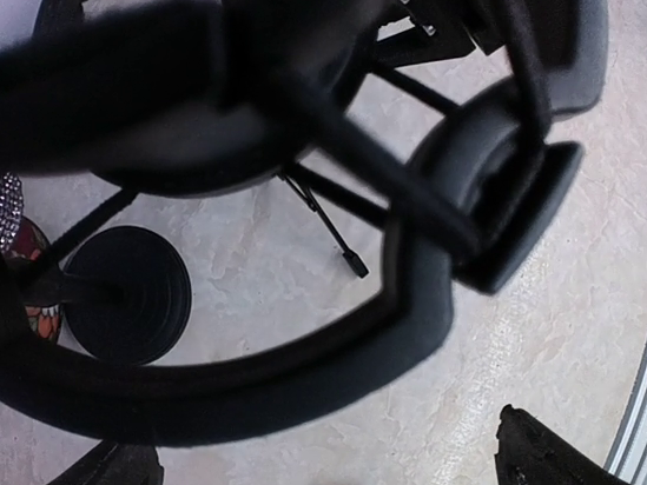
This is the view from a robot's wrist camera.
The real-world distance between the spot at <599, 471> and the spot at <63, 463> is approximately 0.380 meters.
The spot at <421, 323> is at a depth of 0.065 meters.
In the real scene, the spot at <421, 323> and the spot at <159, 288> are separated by 0.264 meters, point to point.
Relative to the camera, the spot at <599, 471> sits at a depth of 0.060 meters.
